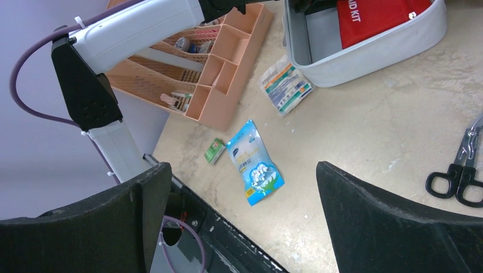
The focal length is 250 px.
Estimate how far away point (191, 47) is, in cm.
75.4
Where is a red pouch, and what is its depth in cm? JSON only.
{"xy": [368, 16], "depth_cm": 42.2}
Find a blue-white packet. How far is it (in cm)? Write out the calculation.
Pixel: (245, 147)
Endpoints: (238, 169), (268, 154)
Size in the image = sqrt((268 - 238)^2 + (169 - 154)^2) = 34 px
True size ≈ 7.4 cm
Depth = focal length * true size / size in the image = 250 * 7.4 / 34 = 54.4 cm
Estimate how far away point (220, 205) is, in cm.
56.4
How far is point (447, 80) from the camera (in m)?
0.347
